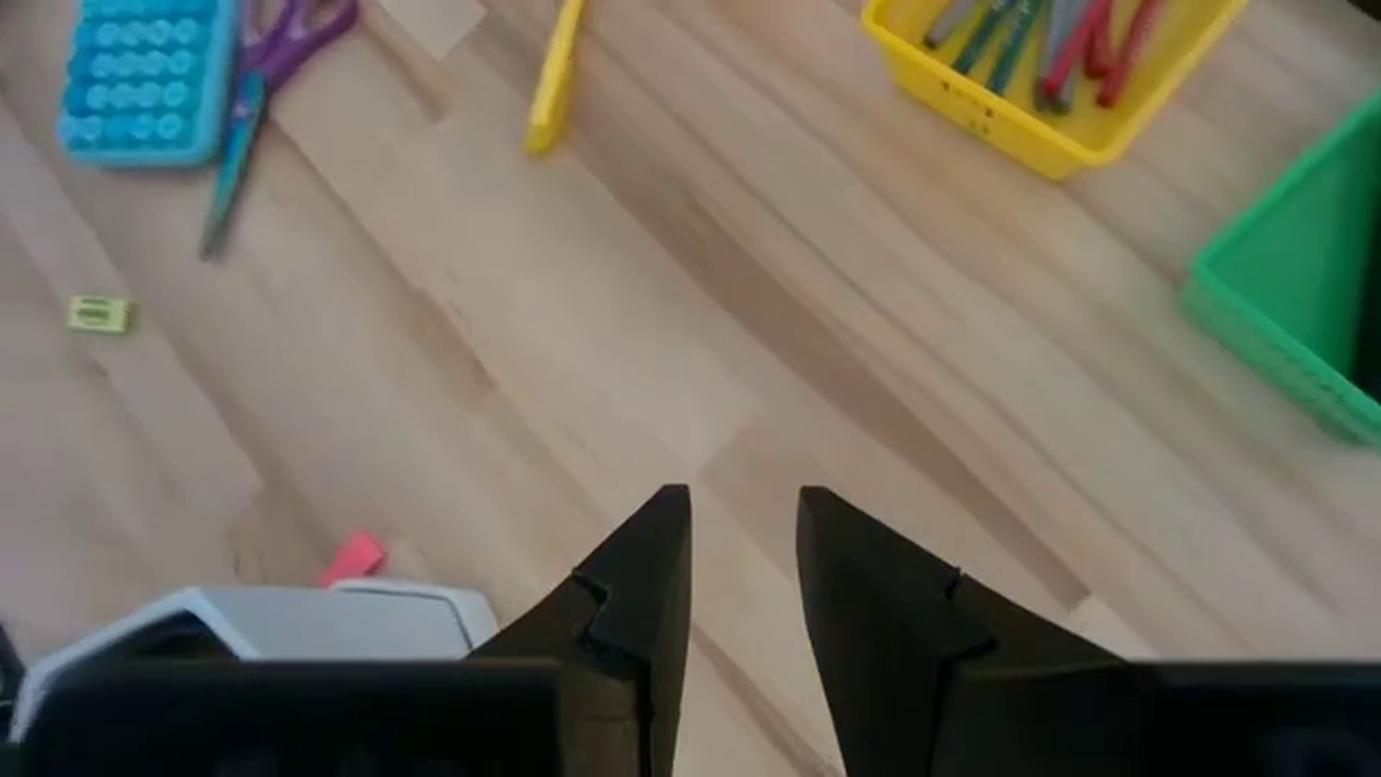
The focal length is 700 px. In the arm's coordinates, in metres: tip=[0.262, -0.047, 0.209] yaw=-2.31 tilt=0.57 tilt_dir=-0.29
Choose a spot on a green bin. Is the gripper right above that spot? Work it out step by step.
Green bin: pixel (1278, 279)
Spot straight below the gripper: (836, 501)
Offset right in the image ≈ 0.180 m
Offset up in the image ≈ 0.090 m
Image right, in the arm's axes = (cos(yaw), sin(yaw)) = (cos(-2.31), sin(-2.31)) = (-0.674, -0.739)
Image up, in the arm's axes = (-sin(yaw), cos(yaw)) = (0.739, -0.674)
Move = offset right * image right + offset up * image up = 0.180 * (-0.674, -0.739) + 0.090 * (0.739, -0.674) = (-0.055, -0.194) m
Goal = tip + move = (0.262, -0.047) + (-0.055, -0.194) = (0.207, -0.241) m
Distance to move = sqrt((-0.055)^2 + (-0.194)^2) = 0.202 m
Lined up (within 0.02 m)? 0.202 >= 0.02, so no
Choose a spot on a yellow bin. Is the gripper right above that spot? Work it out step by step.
Yellow bin: pixel (1062, 143)
Spot straight below the gripper: (836, 501)
Offset right in the image ≈ 0.090 m
Offset up in the image ≈ 0.132 m
Image right, in the arm's axes = (cos(yaw), sin(yaw)) = (cos(-2.31), sin(-2.31)) = (-0.674, -0.739)
Image up, in the arm's axes = (-sin(yaw), cos(yaw)) = (0.739, -0.674)
Move = offset right * image right + offset up * image up = 0.090 * (-0.674, -0.739) + 0.132 * (0.739, -0.674) = (0.037, -0.155) m
Goal = tip + move = (0.262, -0.047) + (0.037, -0.155) = (0.299, -0.202) m
Distance to move = sqrt(0.037^2 + (-0.155)^2) = 0.159 m
Lined up (within 0.02 m)? 0.159 >= 0.02, so no
